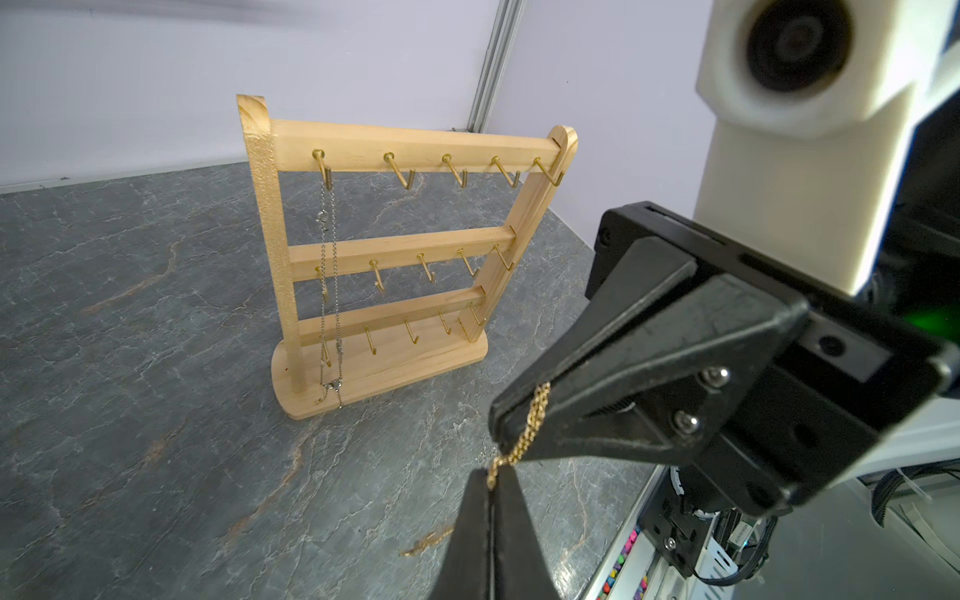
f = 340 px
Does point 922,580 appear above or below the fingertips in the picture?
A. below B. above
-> A
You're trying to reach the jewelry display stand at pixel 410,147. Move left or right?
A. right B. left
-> B
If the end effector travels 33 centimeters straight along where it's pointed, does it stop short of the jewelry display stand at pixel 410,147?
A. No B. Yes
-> A
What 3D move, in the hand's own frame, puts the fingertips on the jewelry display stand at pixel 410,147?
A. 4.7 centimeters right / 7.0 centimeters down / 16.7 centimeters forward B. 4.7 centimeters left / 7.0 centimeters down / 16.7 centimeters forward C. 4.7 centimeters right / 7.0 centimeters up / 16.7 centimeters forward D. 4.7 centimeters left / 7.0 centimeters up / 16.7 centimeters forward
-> D
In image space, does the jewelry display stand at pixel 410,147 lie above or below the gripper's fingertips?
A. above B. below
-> A
